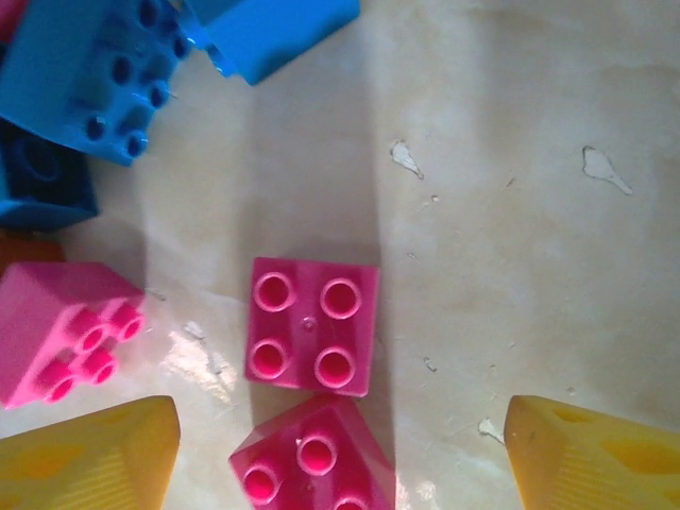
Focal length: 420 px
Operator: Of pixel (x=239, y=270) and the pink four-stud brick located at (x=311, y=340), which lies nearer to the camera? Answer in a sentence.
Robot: Of the two, pixel (x=239, y=270) and the pink four-stud brick located at (x=311, y=340), the one nearest the camera is the pink four-stud brick located at (x=311, y=340).
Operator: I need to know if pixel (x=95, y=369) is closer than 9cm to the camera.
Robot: no
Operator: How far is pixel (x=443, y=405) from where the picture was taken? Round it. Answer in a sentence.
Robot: Along the camera's viewing axis, pixel (x=443, y=405) is 12cm out.
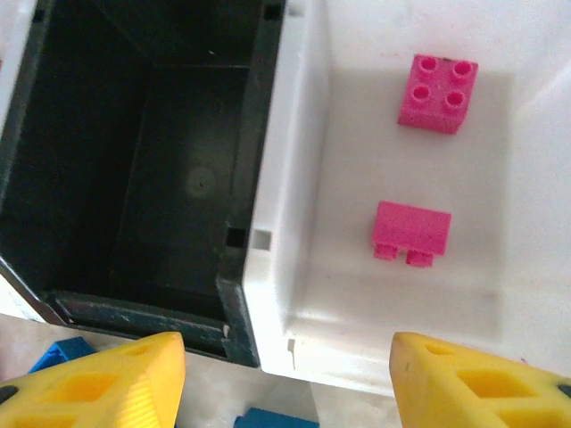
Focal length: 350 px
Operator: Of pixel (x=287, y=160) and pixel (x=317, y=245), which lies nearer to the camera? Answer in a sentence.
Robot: Of the two, pixel (x=287, y=160) and pixel (x=317, y=245), the one nearest the camera is pixel (x=287, y=160).
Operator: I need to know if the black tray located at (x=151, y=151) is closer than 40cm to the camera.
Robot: yes
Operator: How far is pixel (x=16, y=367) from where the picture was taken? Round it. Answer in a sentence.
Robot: Along the camera's viewing axis, pixel (x=16, y=367) is 22cm out.
